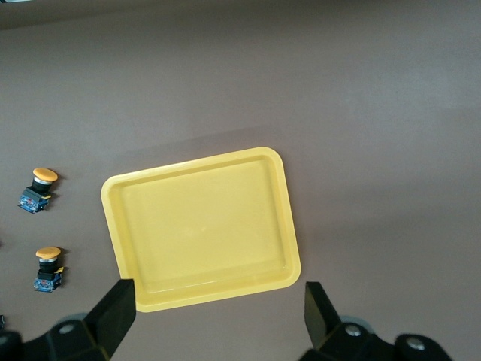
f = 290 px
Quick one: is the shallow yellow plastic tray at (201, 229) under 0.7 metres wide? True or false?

true

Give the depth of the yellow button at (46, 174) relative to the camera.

about 52.6 centimetres

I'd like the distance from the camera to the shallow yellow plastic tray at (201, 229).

about 56.0 centimetres

